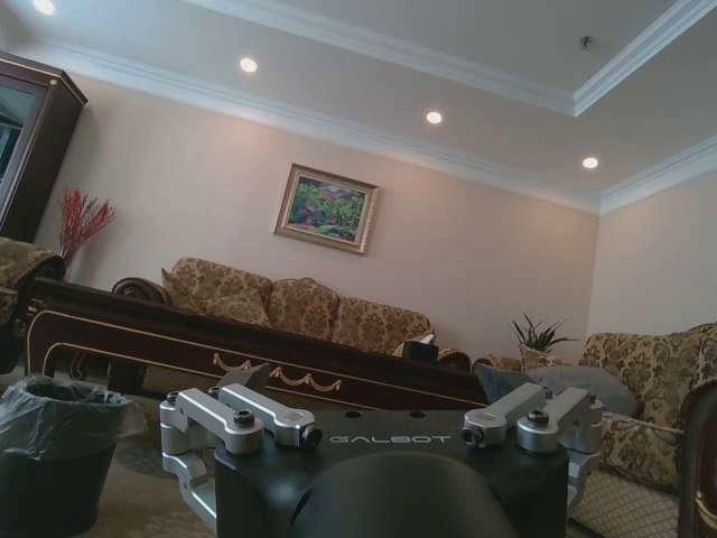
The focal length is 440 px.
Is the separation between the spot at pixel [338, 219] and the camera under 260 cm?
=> no
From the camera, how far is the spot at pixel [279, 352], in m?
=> 1.538 m
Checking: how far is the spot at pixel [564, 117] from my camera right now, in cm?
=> 324.2 cm
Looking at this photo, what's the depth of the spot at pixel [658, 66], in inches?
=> 102.7 in
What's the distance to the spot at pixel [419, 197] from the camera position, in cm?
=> 398.4 cm
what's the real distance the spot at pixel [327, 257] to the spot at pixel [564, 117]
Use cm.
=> 213.1 cm
